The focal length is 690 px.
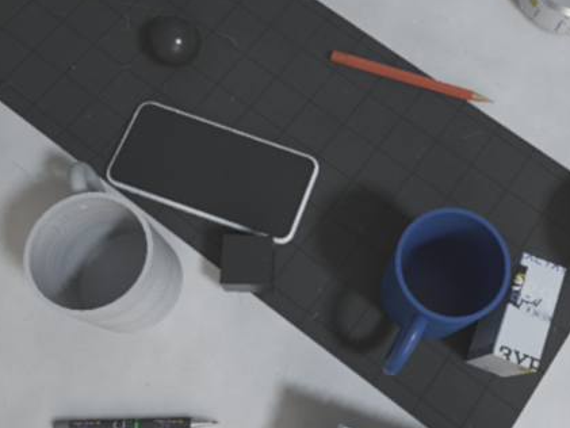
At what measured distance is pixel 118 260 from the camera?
52.0 cm

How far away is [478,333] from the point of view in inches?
18.93

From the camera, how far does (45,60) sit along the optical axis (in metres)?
0.570

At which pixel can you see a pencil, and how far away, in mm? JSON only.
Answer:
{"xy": [406, 76], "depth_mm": 543}

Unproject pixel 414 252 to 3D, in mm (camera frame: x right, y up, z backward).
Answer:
(97, -29, -510)

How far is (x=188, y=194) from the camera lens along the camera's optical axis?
1.725ft

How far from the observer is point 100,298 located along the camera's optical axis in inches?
20.19

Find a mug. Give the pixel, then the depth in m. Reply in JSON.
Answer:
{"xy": [102, 259], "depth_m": 0.520}

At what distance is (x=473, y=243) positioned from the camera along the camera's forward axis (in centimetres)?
45.6

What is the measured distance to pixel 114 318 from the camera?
0.443 meters

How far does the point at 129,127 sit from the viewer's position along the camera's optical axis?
1.779 ft
